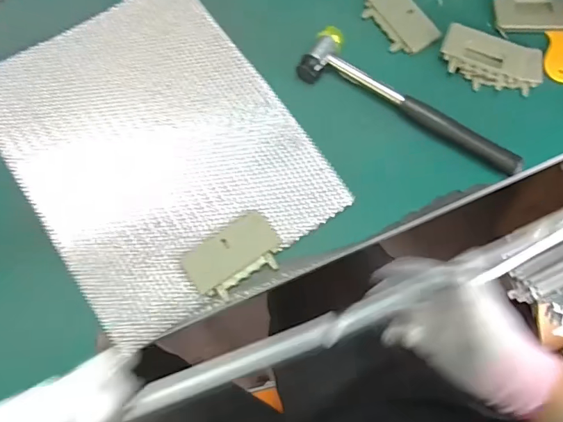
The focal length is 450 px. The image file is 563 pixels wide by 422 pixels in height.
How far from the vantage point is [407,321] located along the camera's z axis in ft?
1.320

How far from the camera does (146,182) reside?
0.448m

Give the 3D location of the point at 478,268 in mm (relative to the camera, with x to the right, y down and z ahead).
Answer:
(157, 46, 346)

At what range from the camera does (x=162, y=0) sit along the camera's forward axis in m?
0.508

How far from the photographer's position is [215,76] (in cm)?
47.8

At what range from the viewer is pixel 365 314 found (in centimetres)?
34.1

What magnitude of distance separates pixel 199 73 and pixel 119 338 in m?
0.271

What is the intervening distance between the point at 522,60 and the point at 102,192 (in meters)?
0.445

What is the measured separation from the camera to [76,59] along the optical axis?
0.491 m

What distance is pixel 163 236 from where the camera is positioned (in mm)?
432

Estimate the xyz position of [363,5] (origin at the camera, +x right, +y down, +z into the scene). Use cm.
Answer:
(9.3, -22.7, 50.1)

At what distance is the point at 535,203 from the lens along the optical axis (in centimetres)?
96.8

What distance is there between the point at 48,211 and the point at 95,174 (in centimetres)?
5.3

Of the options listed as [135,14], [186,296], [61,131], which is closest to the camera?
[186,296]

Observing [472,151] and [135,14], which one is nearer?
[472,151]

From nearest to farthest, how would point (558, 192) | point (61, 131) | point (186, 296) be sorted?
point (186, 296)
point (61, 131)
point (558, 192)

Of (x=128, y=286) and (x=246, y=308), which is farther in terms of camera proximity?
(x=246, y=308)

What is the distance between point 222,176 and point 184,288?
113 millimetres

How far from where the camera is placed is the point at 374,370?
19.99 inches

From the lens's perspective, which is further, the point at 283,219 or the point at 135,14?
the point at 135,14

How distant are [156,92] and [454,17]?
13.01 inches

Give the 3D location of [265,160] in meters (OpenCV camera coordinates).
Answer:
(-0.014, -0.050, 0.449)

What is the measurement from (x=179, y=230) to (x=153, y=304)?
7.1cm
